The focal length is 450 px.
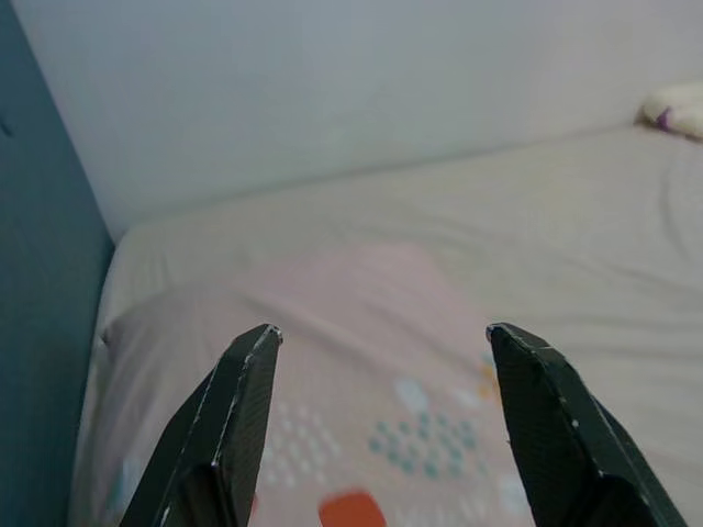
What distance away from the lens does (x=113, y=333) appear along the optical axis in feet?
1.531

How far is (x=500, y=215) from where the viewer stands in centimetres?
76.6

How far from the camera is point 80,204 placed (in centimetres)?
65.7

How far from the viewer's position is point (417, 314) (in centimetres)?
38.1

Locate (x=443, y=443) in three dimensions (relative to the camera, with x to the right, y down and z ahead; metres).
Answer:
(0.053, 0.105, 0.263)

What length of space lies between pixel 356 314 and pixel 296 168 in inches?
21.35

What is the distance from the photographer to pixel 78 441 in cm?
43.9

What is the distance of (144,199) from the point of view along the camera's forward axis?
0.790 meters

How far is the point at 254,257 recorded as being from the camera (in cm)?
67.8

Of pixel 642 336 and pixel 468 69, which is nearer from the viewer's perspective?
pixel 642 336

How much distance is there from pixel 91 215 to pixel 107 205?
0.072 m

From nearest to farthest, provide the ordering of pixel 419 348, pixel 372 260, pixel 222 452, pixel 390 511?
pixel 222 452 → pixel 390 511 → pixel 419 348 → pixel 372 260

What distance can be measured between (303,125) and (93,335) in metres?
0.489

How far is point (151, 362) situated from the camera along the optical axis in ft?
1.166

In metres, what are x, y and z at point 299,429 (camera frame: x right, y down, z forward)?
(-0.033, 0.101, 0.275)

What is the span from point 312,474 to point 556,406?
20.1 cm

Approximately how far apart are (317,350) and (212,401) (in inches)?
10.16

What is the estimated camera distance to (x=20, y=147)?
487mm

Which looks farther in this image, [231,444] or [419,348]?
[419,348]

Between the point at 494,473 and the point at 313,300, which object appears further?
the point at 313,300

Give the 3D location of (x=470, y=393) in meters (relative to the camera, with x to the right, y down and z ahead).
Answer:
(0.079, 0.087, 0.301)

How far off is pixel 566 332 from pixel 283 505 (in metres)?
0.400

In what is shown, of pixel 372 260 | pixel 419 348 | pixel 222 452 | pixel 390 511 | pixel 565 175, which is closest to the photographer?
pixel 222 452
